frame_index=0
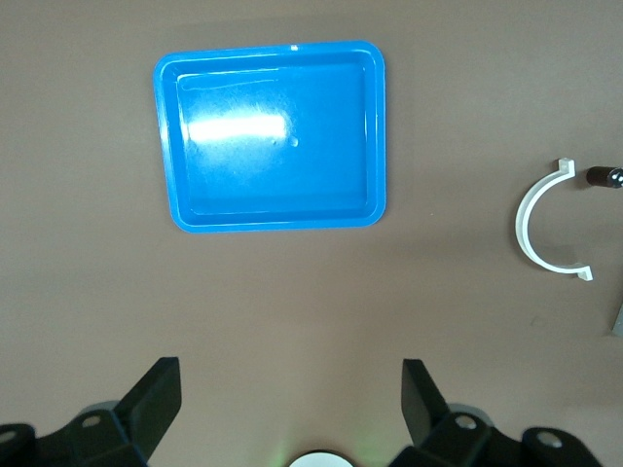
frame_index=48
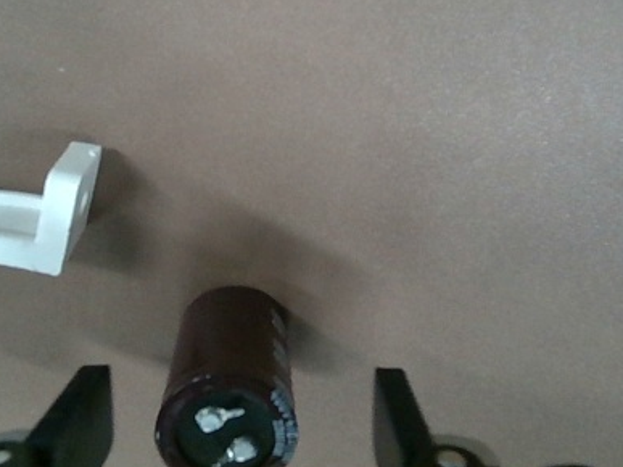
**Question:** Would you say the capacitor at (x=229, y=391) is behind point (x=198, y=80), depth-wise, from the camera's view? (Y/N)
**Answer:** N

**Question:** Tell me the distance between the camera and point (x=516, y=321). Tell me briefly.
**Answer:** Measured from the camera, point (x=516, y=321) is 172 millimeters away.

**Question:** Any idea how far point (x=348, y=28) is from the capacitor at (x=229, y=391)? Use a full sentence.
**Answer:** The direct distance between point (x=348, y=28) and the capacitor at (x=229, y=391) works out to 85 millimeters.

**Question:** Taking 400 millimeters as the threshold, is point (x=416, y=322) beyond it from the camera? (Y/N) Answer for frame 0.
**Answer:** Y

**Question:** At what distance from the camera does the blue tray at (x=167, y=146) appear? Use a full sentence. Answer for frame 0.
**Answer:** Along the camera's viewing axis, the blue tray at (x=167, y=146) is 566 millimeters out.

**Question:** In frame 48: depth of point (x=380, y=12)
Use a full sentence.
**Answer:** As far as I can tell, point (x=380, y=12) is 143 millimeters from the camera.

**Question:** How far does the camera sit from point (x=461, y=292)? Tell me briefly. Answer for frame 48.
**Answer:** The camera sees point (x=461, y=292) at a depth of 169 millimeters.

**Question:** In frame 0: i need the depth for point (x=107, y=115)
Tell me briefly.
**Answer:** The distance from the camera to point (x=107, y=115) is 579 millimeters.

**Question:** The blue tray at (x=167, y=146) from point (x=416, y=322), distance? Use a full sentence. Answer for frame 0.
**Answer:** The 3D distance between the blue tray at (x=167, y=146) and point (x=416, y=322) comes to 493 millimeters.

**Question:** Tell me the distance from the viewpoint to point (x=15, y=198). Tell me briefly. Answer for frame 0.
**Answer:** Point (x=15, y=198) is at a depth of 614 millimeters.

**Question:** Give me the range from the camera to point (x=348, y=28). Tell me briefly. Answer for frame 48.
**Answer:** From the lens, point (x=348, y=28) is about 144 millimeters away.

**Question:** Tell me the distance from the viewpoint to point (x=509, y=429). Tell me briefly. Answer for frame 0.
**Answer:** Point (x=509, y=429) is at a depth of 689 millimeters.

